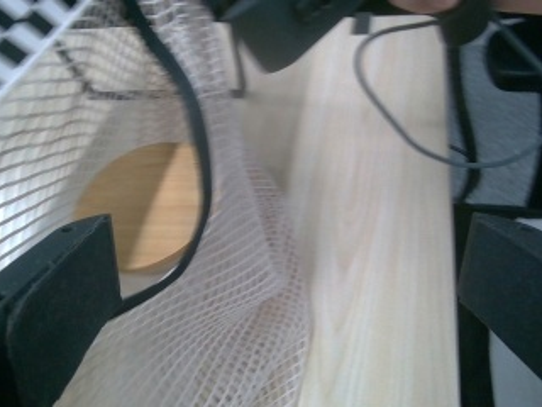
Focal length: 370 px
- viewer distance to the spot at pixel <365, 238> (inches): 11
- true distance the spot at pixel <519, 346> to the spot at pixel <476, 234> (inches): 1
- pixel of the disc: <146, 204>
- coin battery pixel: no coin battery visible
